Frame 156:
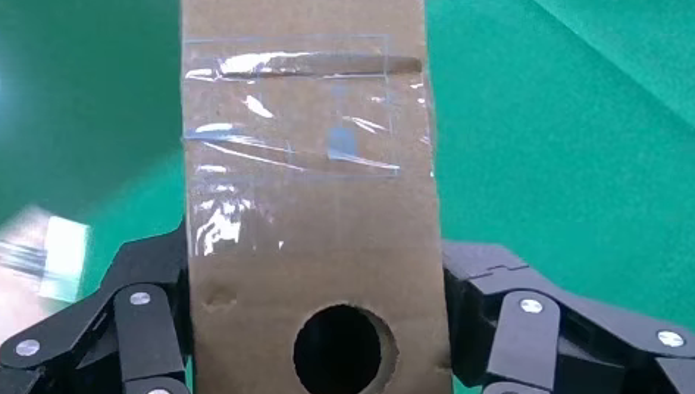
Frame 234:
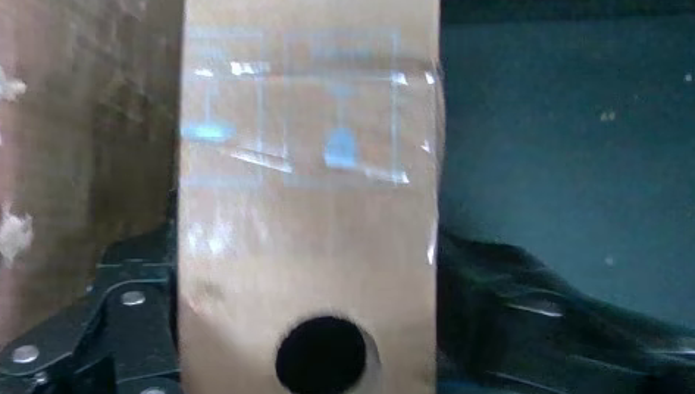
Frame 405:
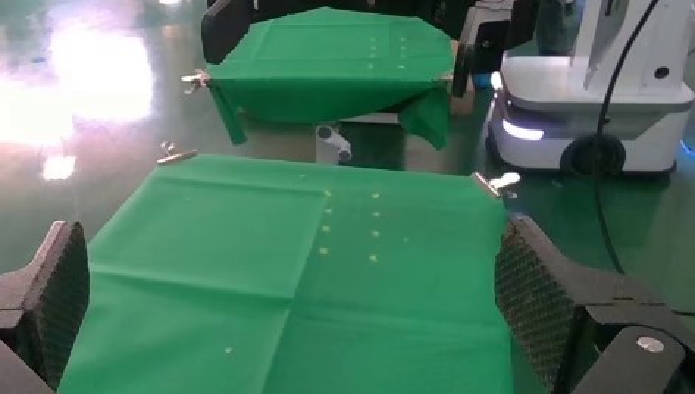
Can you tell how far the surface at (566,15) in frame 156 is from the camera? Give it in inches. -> 24.0 inches
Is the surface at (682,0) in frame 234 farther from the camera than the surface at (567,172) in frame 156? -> No
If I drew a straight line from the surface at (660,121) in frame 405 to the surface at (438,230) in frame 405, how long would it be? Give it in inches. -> 60.8 inches
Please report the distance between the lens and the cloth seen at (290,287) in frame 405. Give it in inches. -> 38.1 inches
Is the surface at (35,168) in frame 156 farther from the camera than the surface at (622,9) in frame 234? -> Yes
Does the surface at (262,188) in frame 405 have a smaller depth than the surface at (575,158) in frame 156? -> No
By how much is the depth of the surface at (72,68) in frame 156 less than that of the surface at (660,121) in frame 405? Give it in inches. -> 71.3 inches
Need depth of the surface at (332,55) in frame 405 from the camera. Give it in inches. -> 85.5 inches
